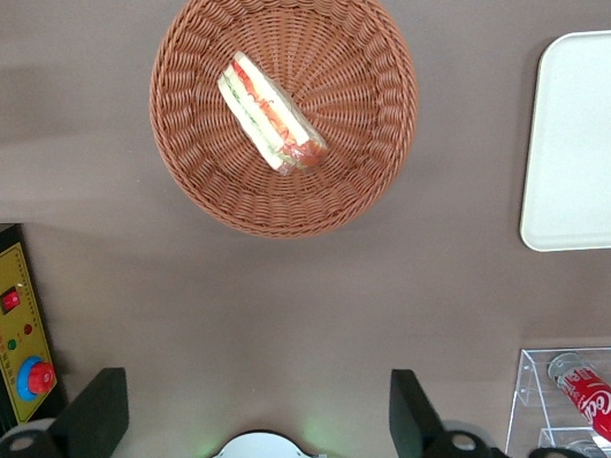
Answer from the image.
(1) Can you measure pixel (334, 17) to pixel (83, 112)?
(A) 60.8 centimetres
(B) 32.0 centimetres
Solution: (B) 32.0 centimetres
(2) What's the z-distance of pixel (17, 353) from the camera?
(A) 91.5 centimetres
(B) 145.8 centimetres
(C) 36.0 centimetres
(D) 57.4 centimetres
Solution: (D) 57.4 centimetres
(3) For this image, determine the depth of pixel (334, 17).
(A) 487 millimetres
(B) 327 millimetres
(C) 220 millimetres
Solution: (A) 487 millimetres
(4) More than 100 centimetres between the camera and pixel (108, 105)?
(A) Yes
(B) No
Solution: (B) No
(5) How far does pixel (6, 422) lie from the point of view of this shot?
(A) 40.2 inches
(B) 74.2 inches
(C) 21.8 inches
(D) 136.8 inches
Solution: (C) 21.8 inches
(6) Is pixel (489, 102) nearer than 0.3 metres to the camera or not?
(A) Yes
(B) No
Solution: (B) No
